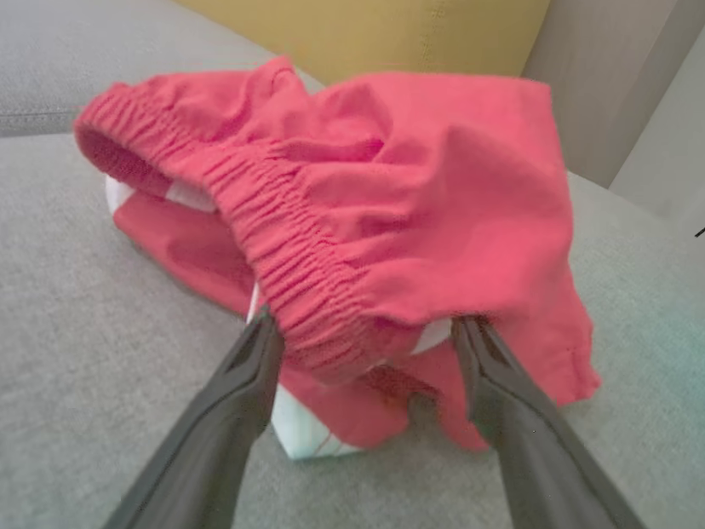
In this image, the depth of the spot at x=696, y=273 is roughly 333 mm.
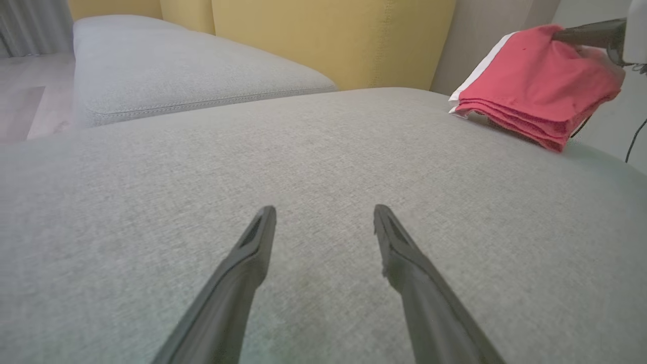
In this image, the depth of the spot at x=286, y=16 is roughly 786 mm.
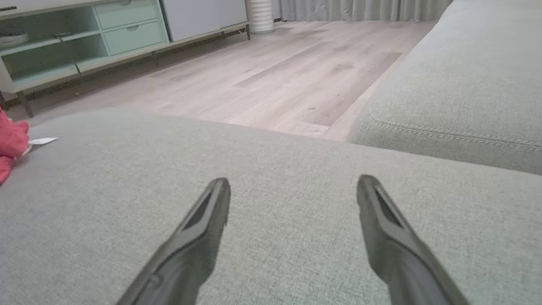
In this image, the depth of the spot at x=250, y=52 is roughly 2498 mm.
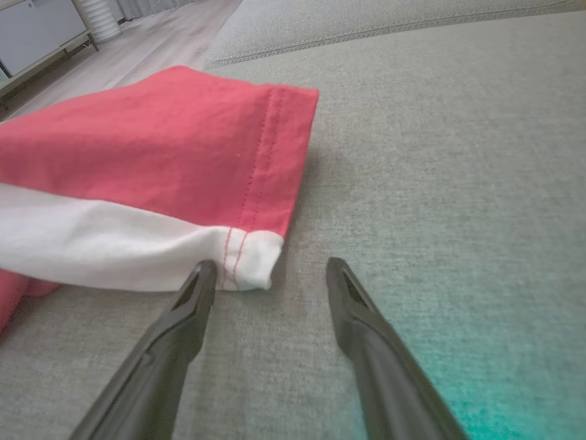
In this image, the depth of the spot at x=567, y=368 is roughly 75 mm.
